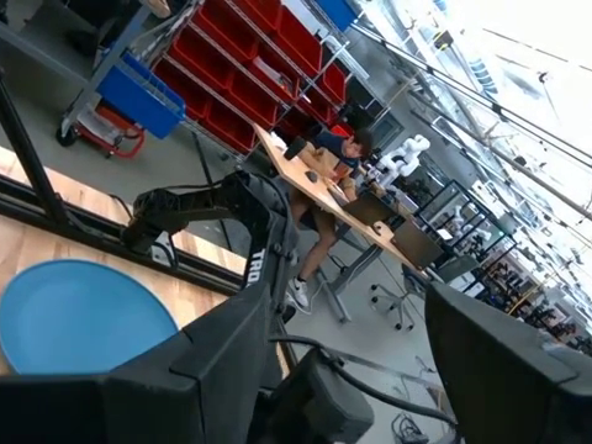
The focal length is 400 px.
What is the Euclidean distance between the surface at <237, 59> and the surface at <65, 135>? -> 5.5 feet
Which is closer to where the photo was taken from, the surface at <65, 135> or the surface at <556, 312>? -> The surface at <65, 135>
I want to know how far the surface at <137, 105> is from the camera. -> 7.9 feet
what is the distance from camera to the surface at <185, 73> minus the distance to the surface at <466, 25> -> -5.1 feet
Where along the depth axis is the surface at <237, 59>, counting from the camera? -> 11.4 feet
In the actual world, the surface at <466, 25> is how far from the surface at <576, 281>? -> 11.1 feet
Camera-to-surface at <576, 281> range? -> 14.6 feet
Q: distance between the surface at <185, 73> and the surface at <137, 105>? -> 3.6 feet
